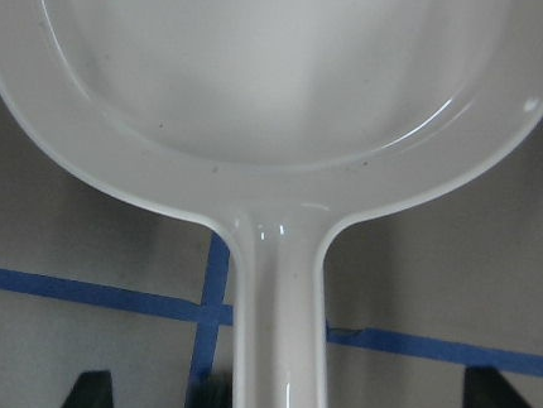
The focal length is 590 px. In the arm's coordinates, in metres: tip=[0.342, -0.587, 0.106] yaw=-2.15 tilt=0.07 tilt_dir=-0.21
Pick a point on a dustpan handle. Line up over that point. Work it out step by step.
Dustpan handle: pixel (279, 373)
Where the gripper would land: (282, 344)
Gap right in the image ≈ -0.001 m
Gap up in the image ≈ -0.009 m
Image right, in the arm's axes = (cos(yaw), sin(yaw)) = (cos(-2.15), sin(-2.15)) = (-0.547, -0.837)
Image up, in the arm's axes = (-sin(yaw), cos(yaw)) = (0.837, -0.547)
Move = gap right · image right + gap up · image up = -0.001 · (-0.547, -0.837) + (-0.009) · (0.837, -0.547) = (-0.007, 0.006) m
Goal = tip + move = (0.342, -0.587) + (-0.007, 0.006) = (0.335, -0.581) m
Length of the move = √((-0.007)² + 0.006²) = 0.009 m
Already lined up (within 0.02 m)? 0.009 < 0.02, so yes
